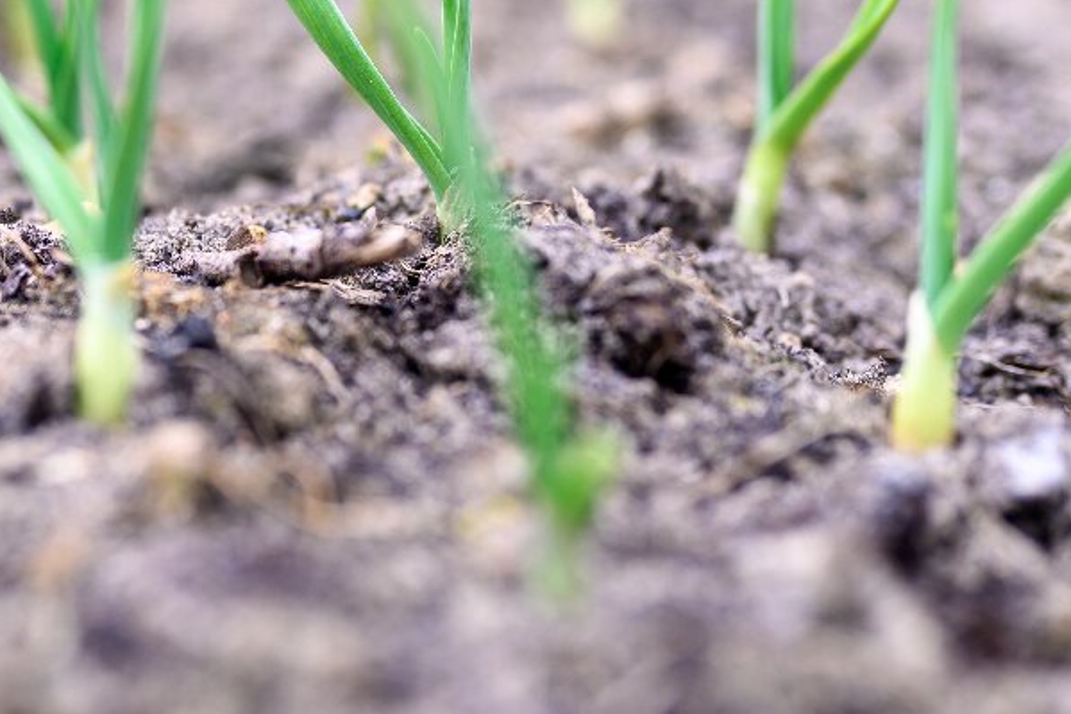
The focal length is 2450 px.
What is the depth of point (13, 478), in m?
0.33
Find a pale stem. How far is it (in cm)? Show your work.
Location: (925, 387)
Edges: (921, 296), (923, 451)
Size in the image = √((923 - 921)² + (451 - 296)²) = 155 px
Real size ≈ 2.3 cm
Depth = focal length · real size / size in the image = 2450 · 2.3 / 155 = 36.4 cm
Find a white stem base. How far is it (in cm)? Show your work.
Location: (106, 342)
Edges: (102, 423), (113, 263)
Size in the image = √((113 - 102)² + (423 - 263)²) = 160 px
Real size ≈ 2.2 cm
Depth = focal length · real size / size in the image = 2450 · 2.2 / 160 = 33.7 cm
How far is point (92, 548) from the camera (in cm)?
31.4
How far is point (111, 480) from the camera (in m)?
0.33
